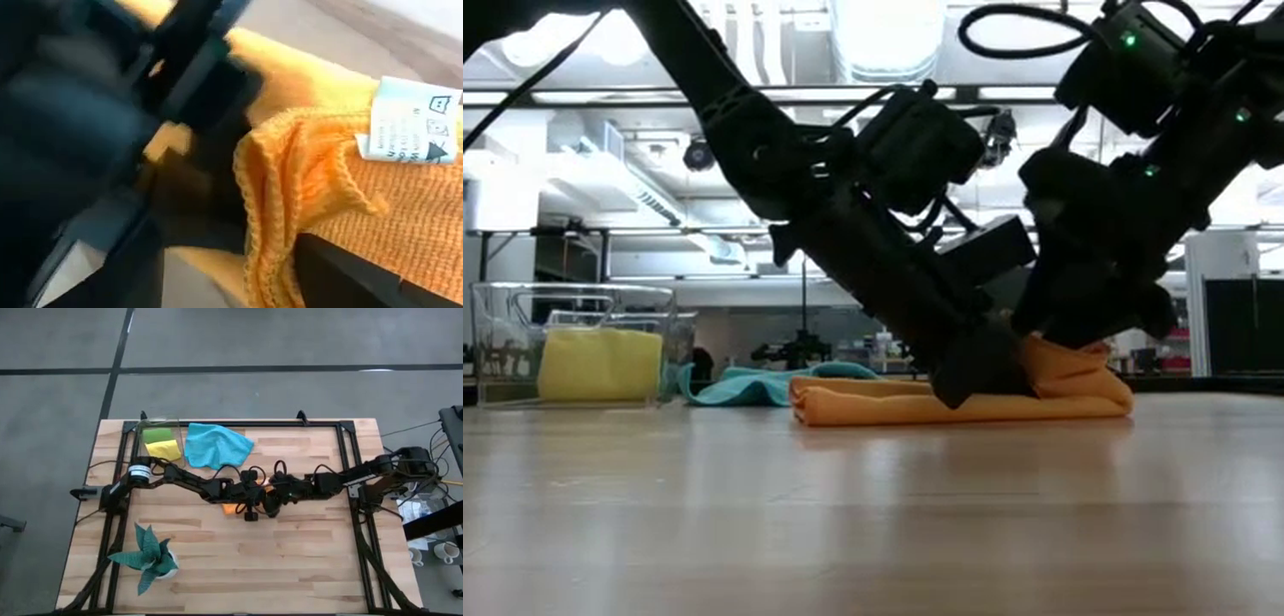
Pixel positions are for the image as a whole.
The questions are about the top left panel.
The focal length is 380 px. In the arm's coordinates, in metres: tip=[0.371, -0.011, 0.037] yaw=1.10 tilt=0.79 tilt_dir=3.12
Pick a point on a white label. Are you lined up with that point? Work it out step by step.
White label: at (412, 119)
Where the gripper would land if lowered vertically: (240, 247)
Error right in the picture ≈ 0.051 m
Error up in the picture ≈ 0.036 m
Picture right, in the arm's axes = (cos(yaw), sin(yaw)) = (cos(1.10), sin(1.10)) = (0.454, 0.891)
Picture up, in the arm's axes = (-sin(yaw), cos(yaw)) = (-0.891, 0.454)
Move = error right × picture right + error up × picture up = 0.051 × (0.454, 0.891) + 0.036 × (-0.891, 0.454) = (-0.009, 0.062) m
Goal = tip + move = (0.371, -0.011) + (-0.009, 0.062) = (0.362, 0.051) m
Length of the move = √((-0.009)² + 0.062²) = 0.063 m
Lined up (within 0.02 m)? 0.063 ≥ 0.02, so no
